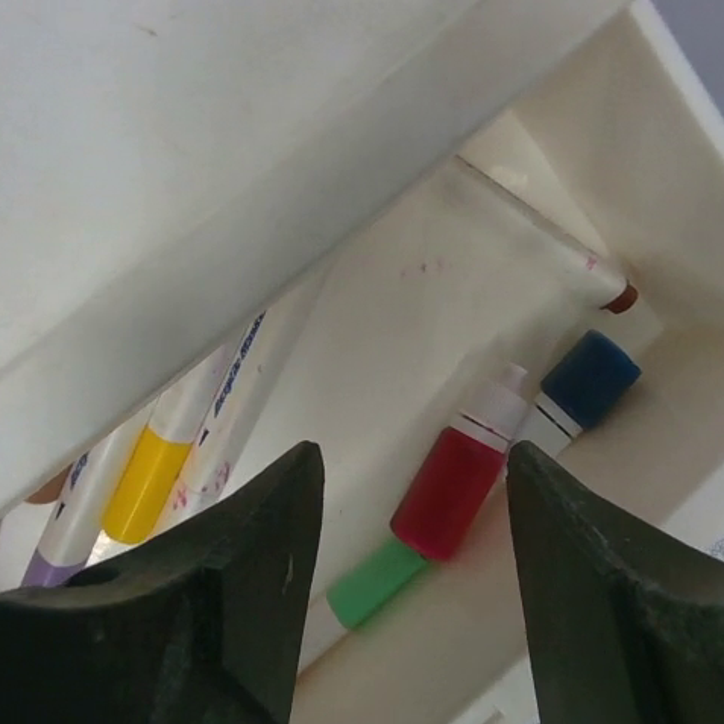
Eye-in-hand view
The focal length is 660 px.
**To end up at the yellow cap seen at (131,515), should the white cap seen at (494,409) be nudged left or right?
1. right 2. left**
2

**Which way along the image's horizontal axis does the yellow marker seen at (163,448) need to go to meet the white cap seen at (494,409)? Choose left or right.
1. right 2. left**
1

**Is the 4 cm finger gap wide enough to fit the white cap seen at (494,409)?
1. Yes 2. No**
1

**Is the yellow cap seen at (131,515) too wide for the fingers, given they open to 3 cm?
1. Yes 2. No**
2

